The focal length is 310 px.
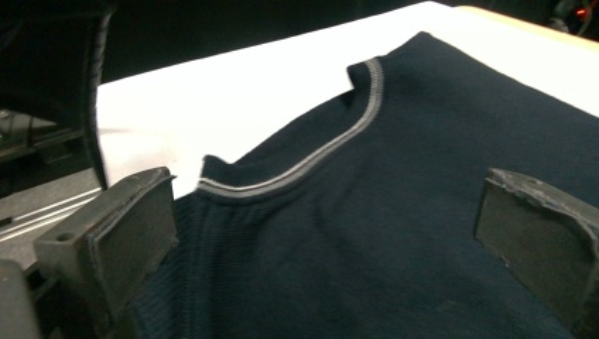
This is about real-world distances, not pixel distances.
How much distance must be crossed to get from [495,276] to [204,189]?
15.3 centimetres

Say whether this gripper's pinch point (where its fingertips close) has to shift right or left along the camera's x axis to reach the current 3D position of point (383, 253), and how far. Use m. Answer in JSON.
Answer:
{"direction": "right", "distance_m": 0.036}

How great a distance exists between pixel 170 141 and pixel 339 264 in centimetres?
16.5

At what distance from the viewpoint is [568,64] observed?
32.4cm

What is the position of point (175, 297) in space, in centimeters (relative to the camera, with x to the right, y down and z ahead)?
(-5.9, 6.2, 14.8)

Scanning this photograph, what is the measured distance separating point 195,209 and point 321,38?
304 millimetres

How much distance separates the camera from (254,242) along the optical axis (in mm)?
163

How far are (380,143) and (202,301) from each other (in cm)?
15.4

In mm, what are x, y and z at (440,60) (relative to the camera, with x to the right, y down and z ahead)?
(122, -95, 263)

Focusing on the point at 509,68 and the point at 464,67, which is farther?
the point at 509,68

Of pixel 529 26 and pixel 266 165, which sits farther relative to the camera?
pixel 529 26

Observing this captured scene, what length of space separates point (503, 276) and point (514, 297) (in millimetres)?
10

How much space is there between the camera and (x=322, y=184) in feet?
0.635

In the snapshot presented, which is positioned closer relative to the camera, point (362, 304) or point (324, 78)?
point (362, 304)

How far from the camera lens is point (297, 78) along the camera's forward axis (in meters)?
0.310

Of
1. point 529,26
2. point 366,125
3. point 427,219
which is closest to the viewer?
point 427,219

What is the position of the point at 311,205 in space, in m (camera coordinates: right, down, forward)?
(0.008, 0.021, 0.183)

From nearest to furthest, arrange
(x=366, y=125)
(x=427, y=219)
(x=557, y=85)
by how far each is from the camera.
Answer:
(x=427, y=219) → (x=366, y=125) → (x=557, y=85)

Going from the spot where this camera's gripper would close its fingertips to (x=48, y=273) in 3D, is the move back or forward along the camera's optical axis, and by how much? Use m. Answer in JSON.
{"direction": "back", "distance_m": 0.054}

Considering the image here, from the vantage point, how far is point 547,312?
13.8cm

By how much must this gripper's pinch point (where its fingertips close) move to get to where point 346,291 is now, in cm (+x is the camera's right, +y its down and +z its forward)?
(1.4, 5.0, 3.5)

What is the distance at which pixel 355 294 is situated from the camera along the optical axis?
14.6 centimetres

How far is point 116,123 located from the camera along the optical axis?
261 mm

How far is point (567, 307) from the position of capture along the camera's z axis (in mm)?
65

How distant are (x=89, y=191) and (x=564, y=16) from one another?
2.208 meters

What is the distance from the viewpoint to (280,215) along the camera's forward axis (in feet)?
0.579

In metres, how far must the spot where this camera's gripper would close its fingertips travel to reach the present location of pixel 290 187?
0.076
